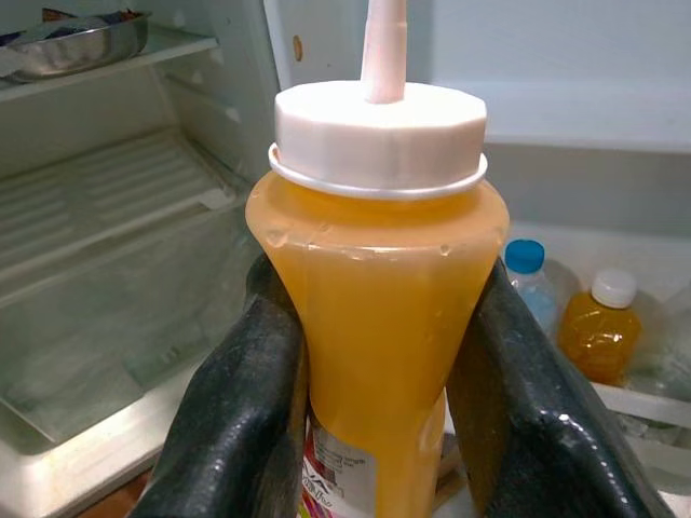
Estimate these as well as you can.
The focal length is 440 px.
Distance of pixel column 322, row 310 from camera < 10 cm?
Yes
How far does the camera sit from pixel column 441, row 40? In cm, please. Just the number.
30.3
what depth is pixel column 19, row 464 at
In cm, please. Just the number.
52.7
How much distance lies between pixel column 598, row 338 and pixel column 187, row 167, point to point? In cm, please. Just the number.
49.3
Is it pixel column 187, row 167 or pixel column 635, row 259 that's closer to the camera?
pixel column 635, row 259
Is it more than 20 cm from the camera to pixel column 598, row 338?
Yes
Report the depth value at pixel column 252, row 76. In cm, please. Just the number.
42.0
